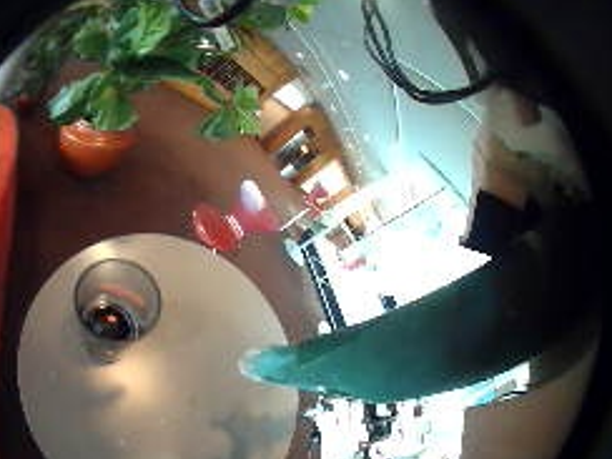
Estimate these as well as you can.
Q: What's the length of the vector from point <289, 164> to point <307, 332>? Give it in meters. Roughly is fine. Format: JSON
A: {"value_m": 6.01}
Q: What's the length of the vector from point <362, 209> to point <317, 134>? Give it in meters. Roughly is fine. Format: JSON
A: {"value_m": 3.13}
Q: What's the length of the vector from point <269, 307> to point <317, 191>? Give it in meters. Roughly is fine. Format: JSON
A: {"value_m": 3.24}
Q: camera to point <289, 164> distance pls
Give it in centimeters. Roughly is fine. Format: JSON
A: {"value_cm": 693}
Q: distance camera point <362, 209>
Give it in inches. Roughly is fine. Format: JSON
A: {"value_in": 244}
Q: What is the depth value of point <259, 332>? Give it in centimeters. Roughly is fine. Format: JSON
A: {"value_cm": 62}
